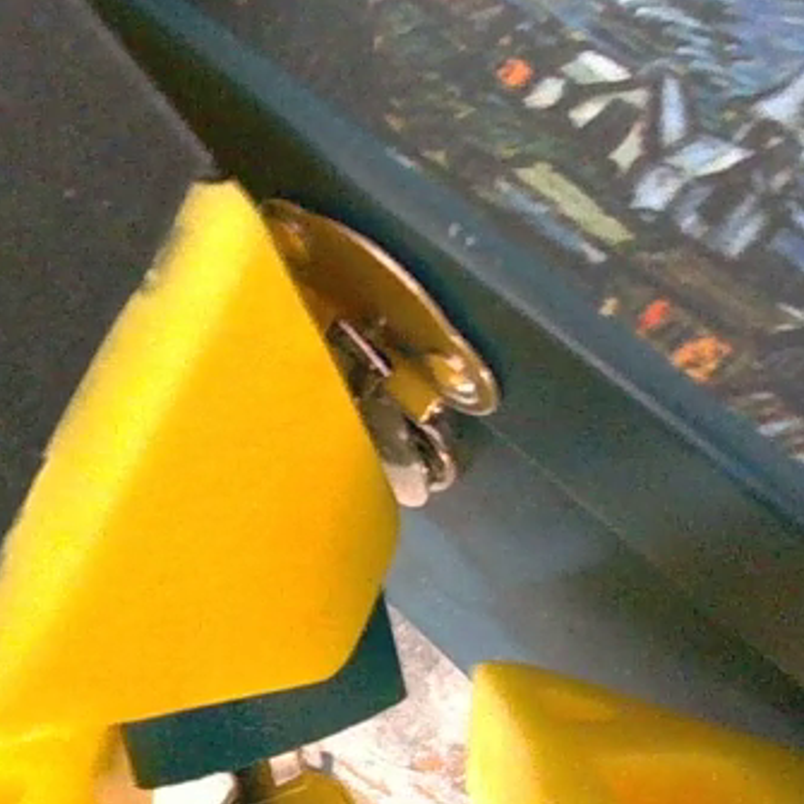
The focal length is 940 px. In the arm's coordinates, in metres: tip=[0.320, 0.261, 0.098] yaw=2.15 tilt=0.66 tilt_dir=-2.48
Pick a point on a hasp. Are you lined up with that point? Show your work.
Hasp: pixel (397, 322)
Spot straight below the gripper: (313, 713)
Error right in the image ~ 0.009 m
Error up in the image ~ 0.032 m
Image right, in the arm's axes = (cos(yaw), sin(yaw)) = (cos(2.15), sin(2.15)) = (-0.547, 0.837)
Image up, in the arm's axes = (-sin(yaw), cos(yaw)) = (-0.837, -0.547)
Move = error right * image right + error up * image up = 0.009 * (-0.547, 0.837) + 0.032 * (-0.837, -0.547) = (-0.032, -0.010) m
Goal = tip + move = (0.320, 0.261) + (-0.032, -0.010) = (0.288, 0.251) m
Distance to move = sqrt((-0.032)**2 + (-0.010)**2) = 0.034 m
Lined up (within 0.02 m)? 0.034 >= 0.02, so no
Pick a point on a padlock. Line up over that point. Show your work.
Padlock: pixel (253, 714)
Spot straight below the gripper: (313, 713)
Error right in the image ~ -0.003 m
Error up in the image ~ 0.003 m
Image right, in the arm's axes = (cos(yaw), sin(yaw)) = (cos(2.15), sin(2.15)) = (-0.547, 0.837)
Image up, in the arm's axes = (-sin(yaw), cos(yaw)) = (-0.837, -0.547)
Move = error right * image right + error up * image up = -0.003 * (-0.547, 0.837) + 0.003 * (-0.837, -0.547) = (-0.001, -0.004) m
Goal = tip + move = (0.320, 0.261) + (-0.001, -0.004) = (0.319, 0.257) m
Distance to move = sqrt((-0.001)**2 + (-0.004)**2) = 0.004 m
Already lined up (within 0.02 m)? 0.004 < 0.02, so yes
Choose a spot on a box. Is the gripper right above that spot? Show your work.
Box: pixel (781, 142)
Spot straight below the gripper: (313, 713)
Error right in the image ~ 0.037 m
Error up in the image ~ 0.044 m
Image right, in the arm's axes = (cos(yaw), sin(yaw)) = (cos(2.15), sin(2.15)) = (-0.547, 0.837)
Image up, in the arm's axes = (-sin(yaw), cos(yaw)) = (-0.837, -0.547)
Move = error right * image right + error up * image up = 0.037 * (-0.547, 0.837) + 0.044 * (-0.837, -0.547) = (-0.057, 0.007) m
Goal = tip + move = (0.320, 0.261) + (-0.057, 0.007) = (0.263, 0.268) m
Distance to move = sqrt((-0.057)**2 + 0.007**2) = 0.057 m
Lined up (within 0.02 m)? 0.057 >= 0.02, so no
